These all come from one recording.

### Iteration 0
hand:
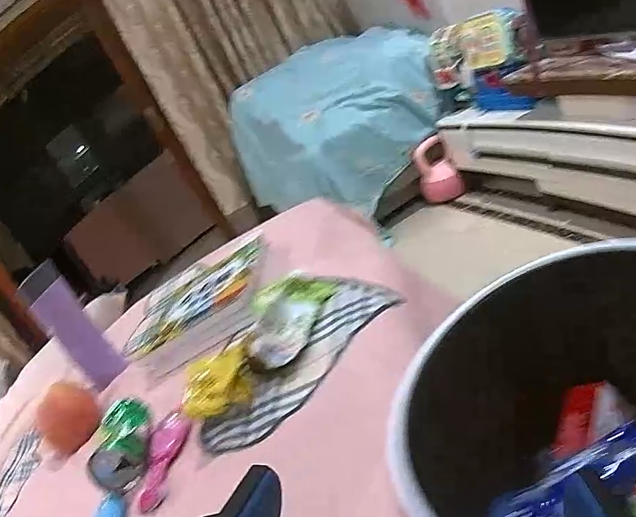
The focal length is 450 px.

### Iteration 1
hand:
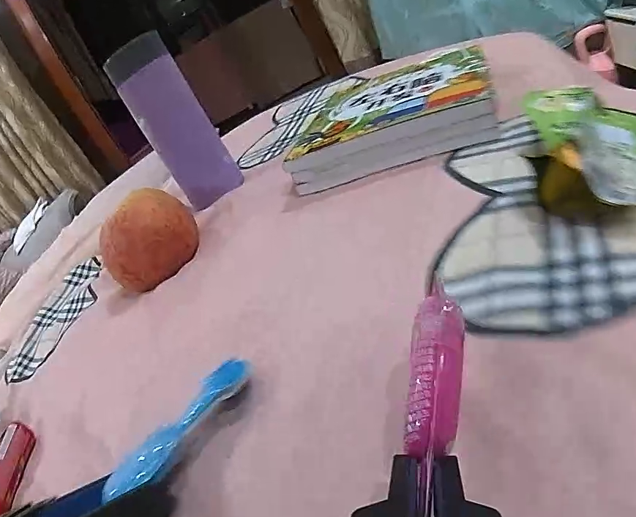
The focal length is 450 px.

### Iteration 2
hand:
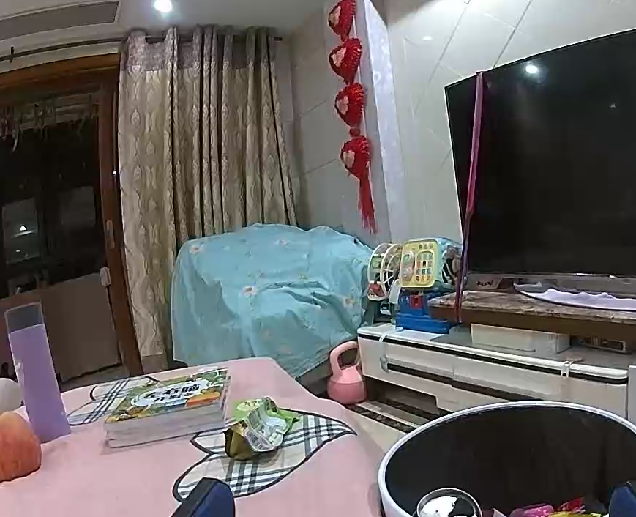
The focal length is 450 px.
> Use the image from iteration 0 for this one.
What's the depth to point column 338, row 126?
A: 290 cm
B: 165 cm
B
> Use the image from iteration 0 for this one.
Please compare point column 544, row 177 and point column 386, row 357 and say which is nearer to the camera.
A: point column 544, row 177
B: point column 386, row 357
B
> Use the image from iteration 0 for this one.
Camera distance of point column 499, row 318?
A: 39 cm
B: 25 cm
B
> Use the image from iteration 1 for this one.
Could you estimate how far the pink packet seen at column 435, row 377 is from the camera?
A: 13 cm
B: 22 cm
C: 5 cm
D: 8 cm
A
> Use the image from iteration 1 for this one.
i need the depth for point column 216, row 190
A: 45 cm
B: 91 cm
A
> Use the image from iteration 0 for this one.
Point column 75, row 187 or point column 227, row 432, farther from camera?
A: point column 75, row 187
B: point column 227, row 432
A
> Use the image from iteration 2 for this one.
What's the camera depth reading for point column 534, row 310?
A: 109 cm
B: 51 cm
A
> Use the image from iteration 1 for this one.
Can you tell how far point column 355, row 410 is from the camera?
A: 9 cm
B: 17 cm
B
